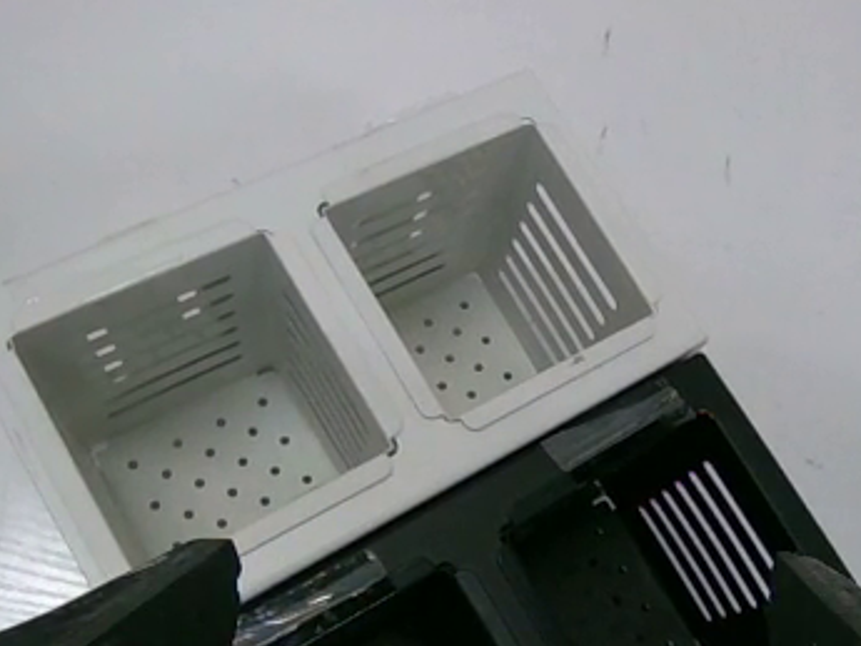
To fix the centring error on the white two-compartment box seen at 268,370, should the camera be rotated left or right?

left

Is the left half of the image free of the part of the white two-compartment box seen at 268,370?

no

